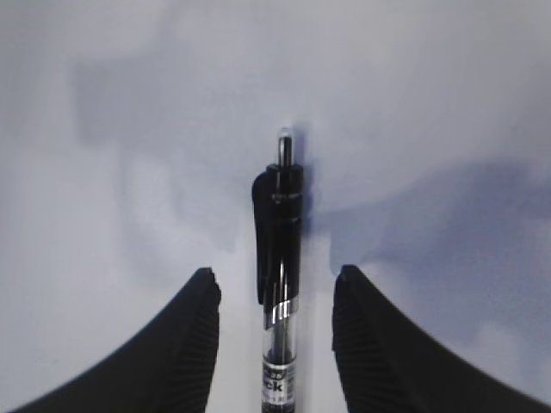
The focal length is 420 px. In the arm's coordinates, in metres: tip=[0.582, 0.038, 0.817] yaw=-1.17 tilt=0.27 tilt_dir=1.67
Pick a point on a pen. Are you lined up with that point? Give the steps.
Pen: at (279, 283)
Going straight down, the gripper lands at: (281, 259)
Gap right in the picture ≈ 0.000 m
Gap up in the picture ≈ -0.009 m
Picture right, in the arm's axes = (cos(yaw), sin(yaw)) = (cos(-1.17), sin(-1.17)) = (0.390, -0.921)
Picture up, in the arm's axes = (-sin(yaw), cos(yaw)) = (0.921, 0.390)
Move = gap right * picture right + gap up * picture up = 0.000 * (0.390, -0.921) + (-0.009) * (0.921, 0.390) = (-0.008, -0.004) m
Target = tip + move = (0.582, 0.038) + (-0.008, -0.004) = (0.574, 0.034) m
Length of the move = sqrt((-0.008)^2 + (-0.004)^2) = 0.009 m
Lined up (within 0.02 m)? 0.009 < 0.02, so yes
